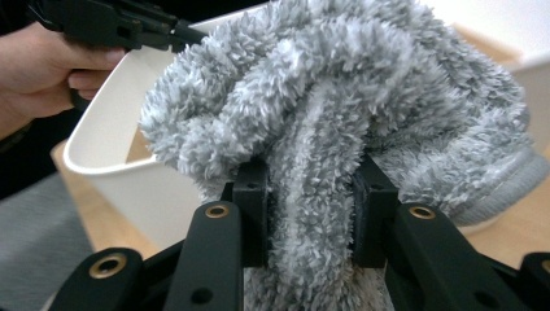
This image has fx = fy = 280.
| the spot at <25, 13> ↔ the grey cloth seen at <310, 130> distance (millimeters) | 235 |
| the spot at <210, 141> depth estimate (millimeters) | 86 |
| dist the spot at <49, 84> to the spot at <25, 281> (millimeters) | 1201 |
| camera depth of the grey cloth seen at <310, 130> (millimeters) | 81 |
